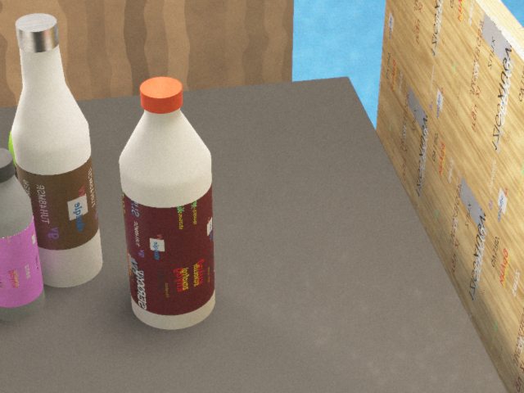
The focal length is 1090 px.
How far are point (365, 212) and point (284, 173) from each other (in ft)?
0.32

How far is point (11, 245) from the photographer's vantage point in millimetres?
834

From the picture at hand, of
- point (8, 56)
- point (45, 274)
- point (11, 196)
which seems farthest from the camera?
point (8, 56)

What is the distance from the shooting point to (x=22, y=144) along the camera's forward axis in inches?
32.86

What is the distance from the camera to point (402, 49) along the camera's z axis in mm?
1129

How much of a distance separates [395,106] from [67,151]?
0.45 m

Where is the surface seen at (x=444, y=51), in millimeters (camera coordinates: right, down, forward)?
(168, -133, 1000)

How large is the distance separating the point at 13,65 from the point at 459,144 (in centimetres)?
73.7

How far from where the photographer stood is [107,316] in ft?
2.90

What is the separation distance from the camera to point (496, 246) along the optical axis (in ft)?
3.02

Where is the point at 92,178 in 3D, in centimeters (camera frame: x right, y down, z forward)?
(-13.7, -1.4, 87.8)

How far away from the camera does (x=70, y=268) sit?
0.90 meters

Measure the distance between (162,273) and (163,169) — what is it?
0.310ft

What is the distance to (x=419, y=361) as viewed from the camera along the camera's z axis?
842mm

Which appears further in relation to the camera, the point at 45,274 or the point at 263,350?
the point at 45,274

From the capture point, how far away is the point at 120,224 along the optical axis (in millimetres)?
982

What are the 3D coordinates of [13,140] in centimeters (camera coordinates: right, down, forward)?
(-19.3, -4.4, 84.3)

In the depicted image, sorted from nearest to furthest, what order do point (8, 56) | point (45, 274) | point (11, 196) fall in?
point (11, 196), point (45, 274), point (8, 56)

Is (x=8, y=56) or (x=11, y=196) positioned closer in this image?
(x=11, y=196)

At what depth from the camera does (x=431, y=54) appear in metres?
1.04

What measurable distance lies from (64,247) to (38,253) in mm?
26

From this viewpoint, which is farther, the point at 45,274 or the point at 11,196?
the point at 45,274

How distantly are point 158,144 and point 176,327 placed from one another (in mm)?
166
